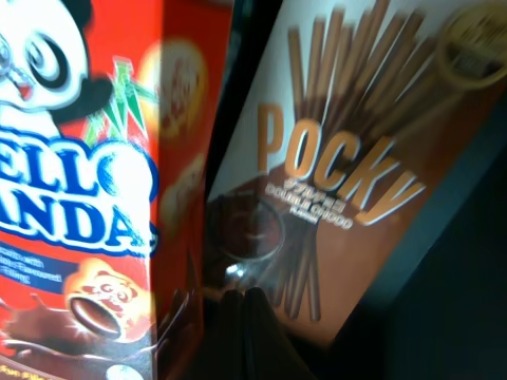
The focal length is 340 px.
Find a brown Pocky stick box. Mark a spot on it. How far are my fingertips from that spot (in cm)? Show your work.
Where the fingertips would meet: at (238, 314), depth: about 9.5 cm
Brown Pocky stick box: at (383, 74), depth: about 11.1 cm
Ahead = object depth - fingertip depth = 11.1 - 9.5 = 1.6 cm
Right of the fingertips: about 4.7 cm
Down from the fingertips: about -7.2 cm
Distance = sqrt(ahead^2 + right^2 + down^2) = sqrt(1.6^2 + 4.7^2 + (-7.2)^2) = 8.7 cm
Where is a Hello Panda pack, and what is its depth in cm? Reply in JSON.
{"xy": [67, 86], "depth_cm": 6.7}
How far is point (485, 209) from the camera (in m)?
0.136
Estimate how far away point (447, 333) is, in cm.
12.9
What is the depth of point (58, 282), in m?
0.086
